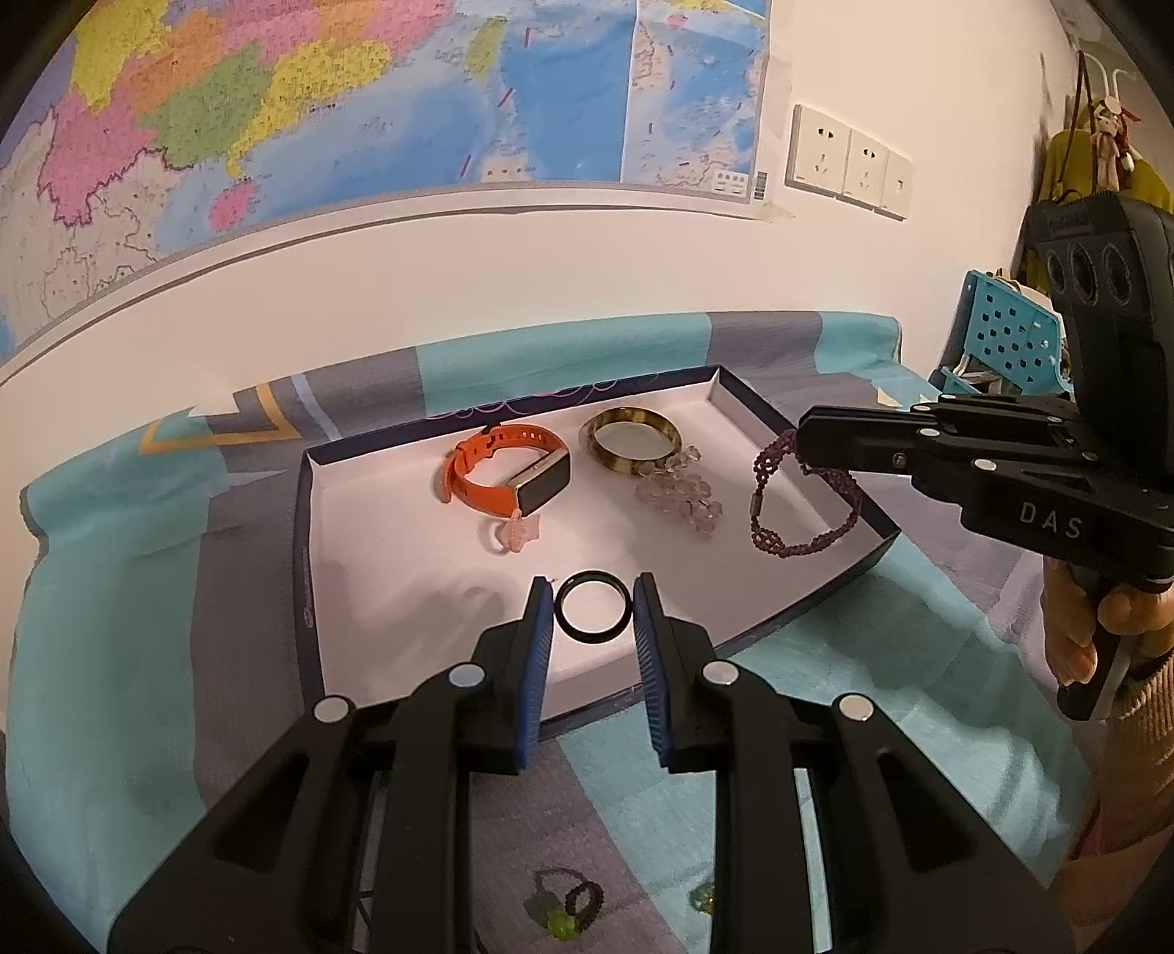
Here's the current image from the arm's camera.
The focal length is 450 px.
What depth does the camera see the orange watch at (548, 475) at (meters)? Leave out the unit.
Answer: 0.24
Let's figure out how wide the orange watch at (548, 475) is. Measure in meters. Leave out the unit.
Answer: 0.07
